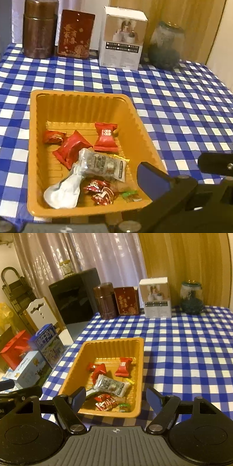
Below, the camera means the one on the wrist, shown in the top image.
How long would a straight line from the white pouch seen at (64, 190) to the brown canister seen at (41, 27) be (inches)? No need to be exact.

20

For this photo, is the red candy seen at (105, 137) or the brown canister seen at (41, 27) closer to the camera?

red candy

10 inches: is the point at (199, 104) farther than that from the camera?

yes

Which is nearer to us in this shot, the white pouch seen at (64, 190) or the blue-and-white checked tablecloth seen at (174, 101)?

white pouch

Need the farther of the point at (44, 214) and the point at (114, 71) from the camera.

point at (114, 71)

